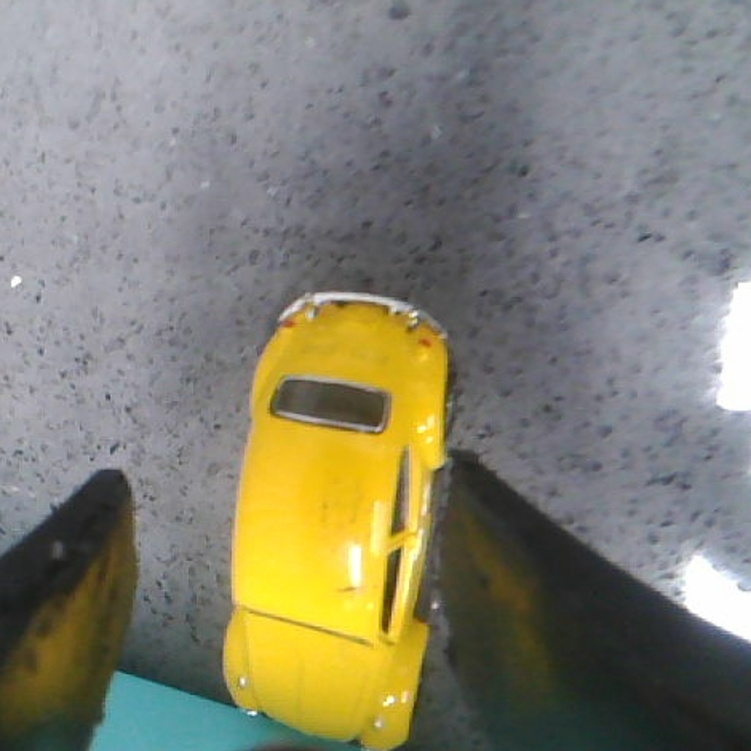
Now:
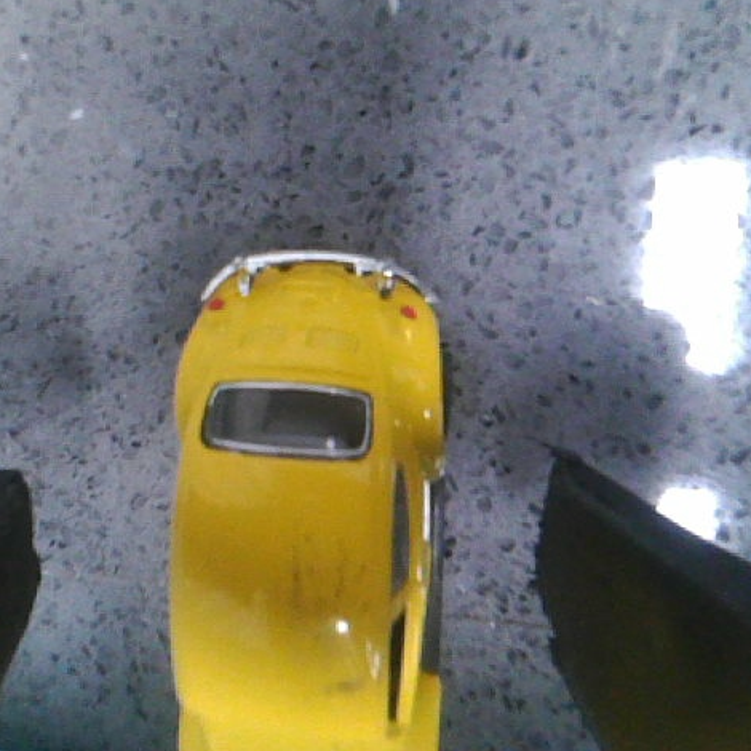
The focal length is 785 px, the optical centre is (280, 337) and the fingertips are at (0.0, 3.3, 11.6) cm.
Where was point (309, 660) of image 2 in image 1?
[327, 569]
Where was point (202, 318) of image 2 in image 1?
[277, 333]
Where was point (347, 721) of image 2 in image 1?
[349, 617]
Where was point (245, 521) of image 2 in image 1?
[293, 466]
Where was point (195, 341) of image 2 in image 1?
[272, 346]
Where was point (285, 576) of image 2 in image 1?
[316, 506]
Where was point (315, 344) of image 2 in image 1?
[356, 356]
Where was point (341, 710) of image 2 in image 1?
[345, 608]
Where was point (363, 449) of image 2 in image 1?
[380, 428]
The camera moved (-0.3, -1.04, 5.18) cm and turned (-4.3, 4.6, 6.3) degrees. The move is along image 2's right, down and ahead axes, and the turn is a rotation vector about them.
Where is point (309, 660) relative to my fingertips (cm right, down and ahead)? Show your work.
In image 1: (327, 569)
Lens distortion: small
With the camera's turn undone = (327, 569) rotated by (4.3, -4.6, -6.3) degrees = (285, 503)
Shift in y = 503 - 660 = -157 px
Pixels from centre = 503 - 337 = 166 px
Depth = (focal length * move down - pixels from centre * move ahead) / shift = (785 * (-1.04) - 166 * 5.18) / (-157) = (-816.4 - 859.88) / (-157) = -1676.28 / (-157) = 10.7 cm
Right of the camera = (x - centre x) * depth / focal length = (309 - 280) * 10.7 / 785 = 0.4 cm
Down from the camera = (y - centre y) * depth / focal length = (660 - 337) * 10.7 / 785 = 4.4 cm
Offset = (right, down, depth) - fingertips = (0.4, 4.4, 10.7) - (0.0, 3.3, 11.6) = (0.4, 1.1, -0.9) cm
Is that point where the fingertips would close? yes
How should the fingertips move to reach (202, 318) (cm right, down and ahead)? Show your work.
In image 1: (277, 333)
Lens distortion: small
With the camera's turn undone = (277, 333) rotated by (4.3, -4.6, -6.3) degrees = (210, 278)
Shift in y = 278 - 318 = -40 px
Pixels from centre = 278 - 337 = -59 px
Depth = (focal length * move down - pixels from centre * move ahead) / shift = (785 * (-1.04) - (-59) * 5.18) / (-40) = (-816.4 - (-305.62)) / (-40) = -510.78 / (-40) = 12.8 cm
Right of the camera = (x - centre x) * depth / focal length = (202 - 280) * 12.8 / 785 = -1.3 cm
Down from the camera = (y - centre y) * depth / focal length = (318 - 337) * 12.8 / 785 = -0.3 cm
Offset = (right, down, depth) - fingertips = (-1.3, -0.3, 12.8) - (0.0, 3.3, 11.6) = (-1.3, -3.6, 1.2) cm
Is that point where the fingertips would close? no
